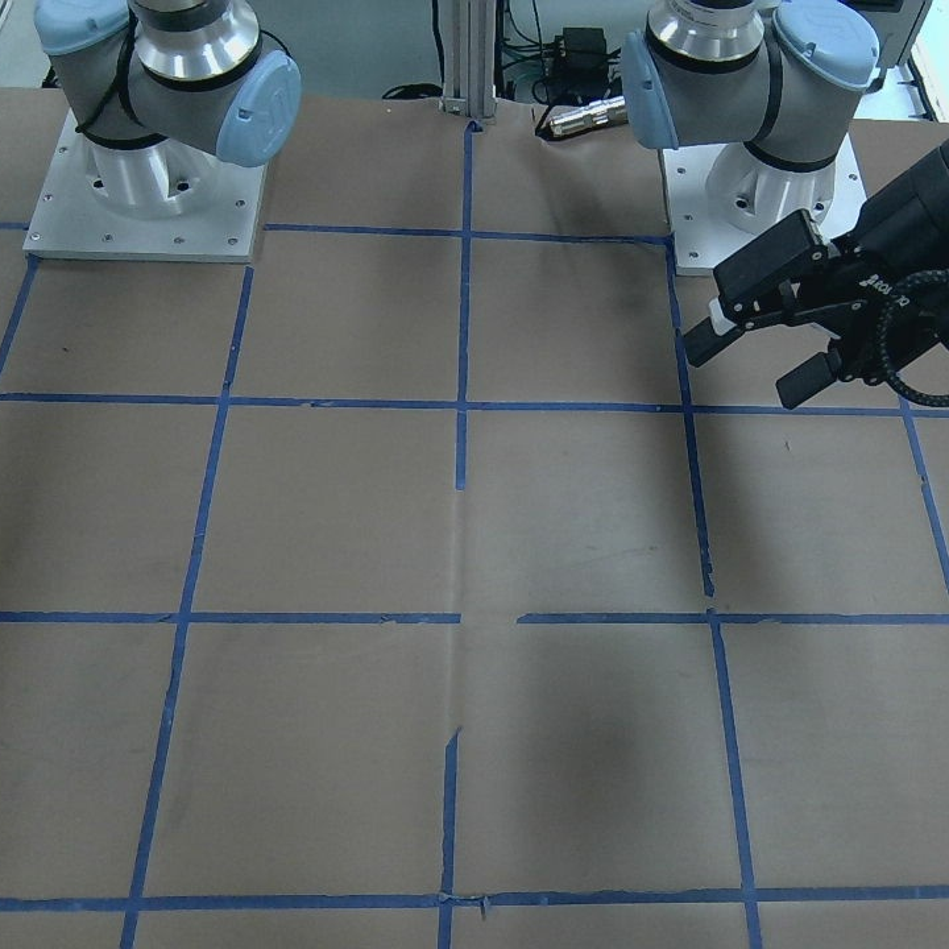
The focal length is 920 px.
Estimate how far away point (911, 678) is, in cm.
83.9
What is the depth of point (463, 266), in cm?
106.1
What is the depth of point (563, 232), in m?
1.097
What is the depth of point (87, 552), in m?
0.868
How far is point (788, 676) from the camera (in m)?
0.838
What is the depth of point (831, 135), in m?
0.997
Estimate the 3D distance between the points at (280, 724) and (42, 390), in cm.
44.5
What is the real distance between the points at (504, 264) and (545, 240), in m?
0.061
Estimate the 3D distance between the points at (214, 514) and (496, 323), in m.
0.366
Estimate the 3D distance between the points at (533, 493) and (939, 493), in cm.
41.7
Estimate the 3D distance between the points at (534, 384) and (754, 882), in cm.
52.4
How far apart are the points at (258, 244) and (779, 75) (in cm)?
60.0
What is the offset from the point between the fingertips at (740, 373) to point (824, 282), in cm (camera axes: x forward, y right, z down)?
-7.8, 2.7, -3.9
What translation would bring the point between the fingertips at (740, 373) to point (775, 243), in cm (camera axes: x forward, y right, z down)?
-9.0, -0.2, -5.7
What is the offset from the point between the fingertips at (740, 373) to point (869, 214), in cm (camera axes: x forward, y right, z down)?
-9.4, 4.5, -7.1
